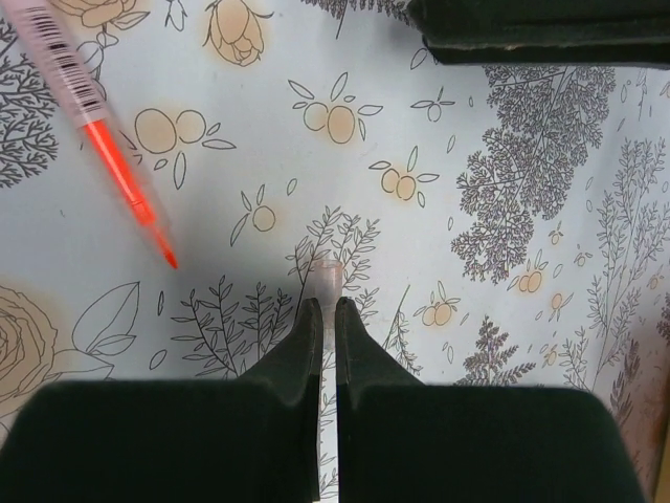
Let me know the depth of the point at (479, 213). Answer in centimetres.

18.3 centimetres

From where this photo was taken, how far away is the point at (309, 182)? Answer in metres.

0.144 metres

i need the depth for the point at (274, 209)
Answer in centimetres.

14.0 centimetres

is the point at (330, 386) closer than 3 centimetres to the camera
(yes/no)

no

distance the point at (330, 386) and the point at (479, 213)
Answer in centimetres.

13.1 centimetres

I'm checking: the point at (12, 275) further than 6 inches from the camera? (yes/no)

no

